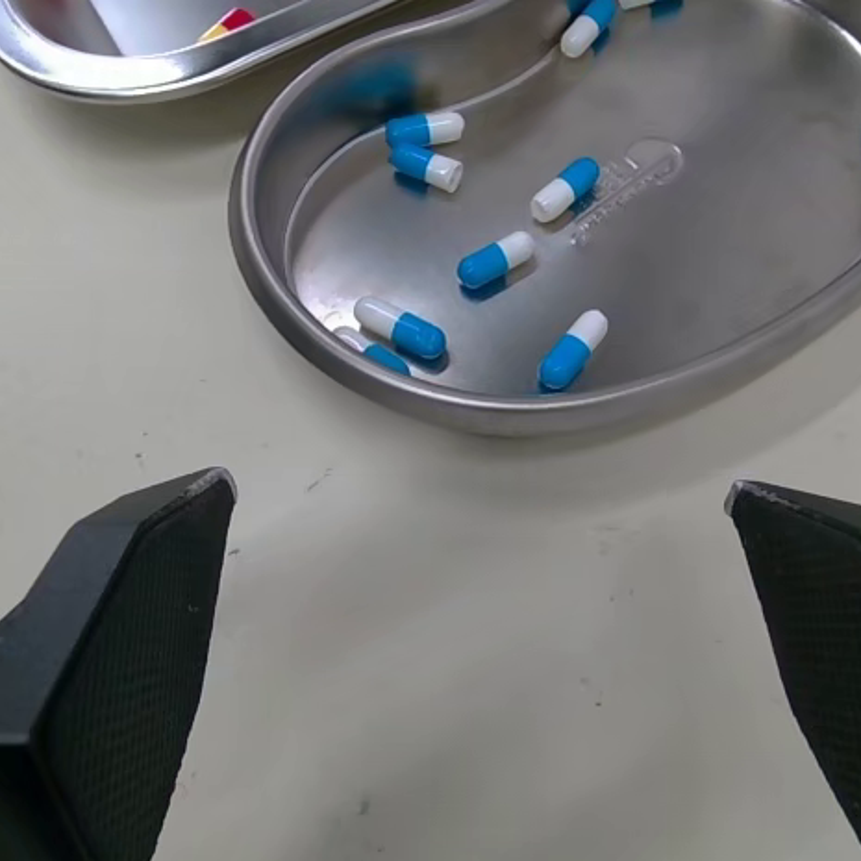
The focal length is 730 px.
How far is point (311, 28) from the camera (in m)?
0.17
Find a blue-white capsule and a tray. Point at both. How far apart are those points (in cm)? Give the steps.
Blue-white capsule: at (489, 263), depth ≈ 16.3 cm
Tray: at (756, 208), depth ≈ 17.2 cm
Difference in the image plane ≈ 6.7 cm
Depth difference = 17.2 - 16.3 = 0.9 cm
Total distance = √(difference in the image plane² + depth difference²) = √(6.7² + 0.9²) = 6.8 cm
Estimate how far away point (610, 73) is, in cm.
19.1
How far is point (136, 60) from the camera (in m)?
0.17
